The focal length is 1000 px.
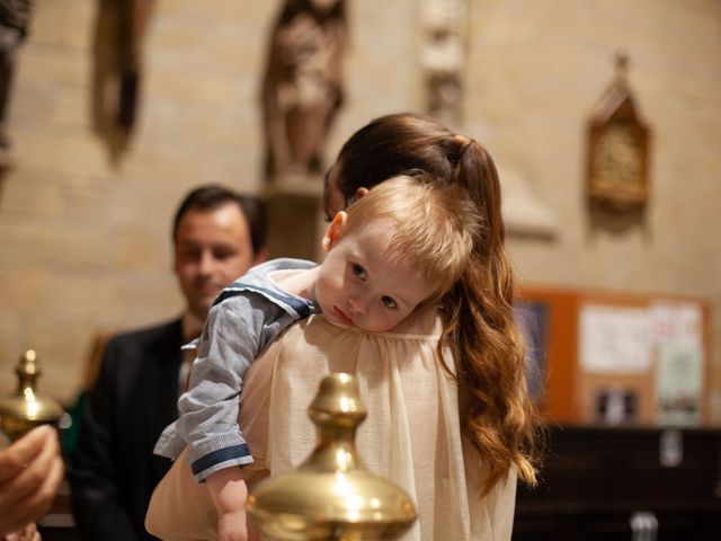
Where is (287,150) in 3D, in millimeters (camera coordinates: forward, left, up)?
(6184, 448, 740)

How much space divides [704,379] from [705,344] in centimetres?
28

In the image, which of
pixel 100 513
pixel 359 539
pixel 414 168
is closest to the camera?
pixel 359 539

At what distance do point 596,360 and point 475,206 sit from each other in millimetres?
5821

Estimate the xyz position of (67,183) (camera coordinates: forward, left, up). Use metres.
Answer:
(5.79, 1.70, 0.50)

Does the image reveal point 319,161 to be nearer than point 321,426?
No

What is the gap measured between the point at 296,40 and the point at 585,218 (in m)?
2.80

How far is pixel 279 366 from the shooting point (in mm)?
1609

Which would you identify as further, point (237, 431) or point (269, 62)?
point (269, 62)

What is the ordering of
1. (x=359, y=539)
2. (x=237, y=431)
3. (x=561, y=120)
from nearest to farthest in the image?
(x=359, y=539) < (x=237, y=431) < (x=561, y=120)

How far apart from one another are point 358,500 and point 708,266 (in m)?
7.67

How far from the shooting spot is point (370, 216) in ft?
5.45

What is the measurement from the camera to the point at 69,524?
183 inches

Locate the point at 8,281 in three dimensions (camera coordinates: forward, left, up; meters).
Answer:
(5.62, 1.98, -0.06)

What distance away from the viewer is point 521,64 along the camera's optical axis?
7.45 meters

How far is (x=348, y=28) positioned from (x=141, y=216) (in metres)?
1.72

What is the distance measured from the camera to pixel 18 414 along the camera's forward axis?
1.76 metres

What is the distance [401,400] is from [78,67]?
15.6 feet

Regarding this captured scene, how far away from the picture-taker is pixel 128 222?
5977mm

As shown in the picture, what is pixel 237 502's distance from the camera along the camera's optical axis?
1596mm

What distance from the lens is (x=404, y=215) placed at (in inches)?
64.4

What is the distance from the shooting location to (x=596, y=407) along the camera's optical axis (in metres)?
7.34

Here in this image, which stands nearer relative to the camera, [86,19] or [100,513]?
[100,513]
